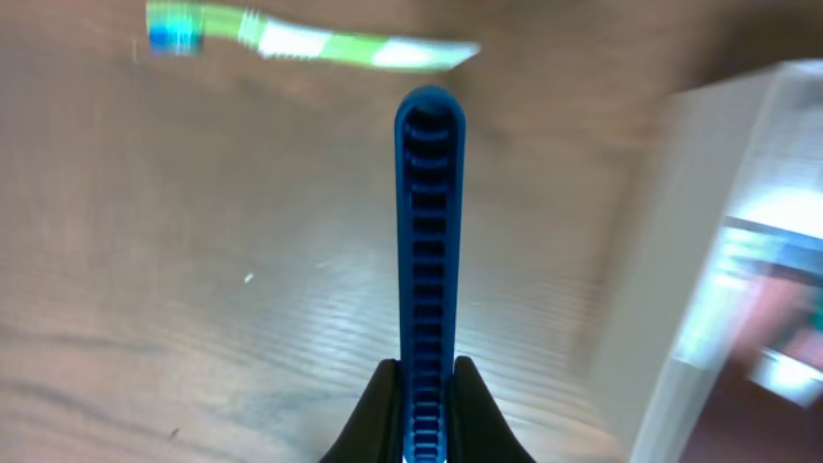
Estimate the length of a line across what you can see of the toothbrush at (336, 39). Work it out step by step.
Actual size ≈ 19.7 cm
Opposite edges: (146, 26), (479, 49)
Size in the image = √((479 − 146)² + (49 − 26)²) = 334 px
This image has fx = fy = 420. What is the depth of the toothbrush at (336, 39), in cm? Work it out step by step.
Depth = focal length × actual size ÷ size in the image = 420 × 19.7 ÷ 334 = 24.8 cm
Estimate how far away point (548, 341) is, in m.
0.274
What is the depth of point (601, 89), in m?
0.246
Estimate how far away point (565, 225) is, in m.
0.261
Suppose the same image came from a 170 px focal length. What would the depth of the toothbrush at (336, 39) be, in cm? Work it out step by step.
Depth = focal length × actual size ÷ size in the image = 170 × 19.7 ÷ 334 = 10.0 cm
